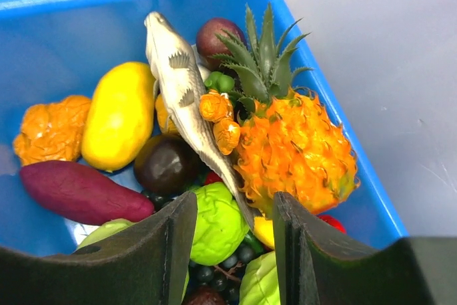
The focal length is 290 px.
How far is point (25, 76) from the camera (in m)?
0.248
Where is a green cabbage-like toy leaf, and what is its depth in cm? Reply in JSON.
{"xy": [221, 230], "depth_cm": 23.5}
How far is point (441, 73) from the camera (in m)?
0.269
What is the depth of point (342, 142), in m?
0.222
